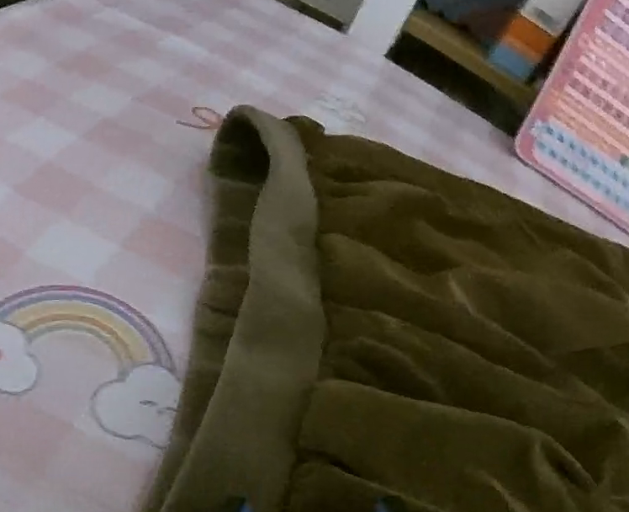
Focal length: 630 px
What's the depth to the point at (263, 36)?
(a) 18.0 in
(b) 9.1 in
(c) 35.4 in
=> a
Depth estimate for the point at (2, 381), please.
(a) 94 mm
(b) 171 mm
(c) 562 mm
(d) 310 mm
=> b
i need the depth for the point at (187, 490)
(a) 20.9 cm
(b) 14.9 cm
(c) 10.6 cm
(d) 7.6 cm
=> b
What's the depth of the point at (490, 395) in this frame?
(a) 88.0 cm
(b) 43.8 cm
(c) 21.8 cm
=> c
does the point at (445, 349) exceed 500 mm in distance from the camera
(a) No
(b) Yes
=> a
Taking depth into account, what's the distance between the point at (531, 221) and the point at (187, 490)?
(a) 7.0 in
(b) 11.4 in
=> b
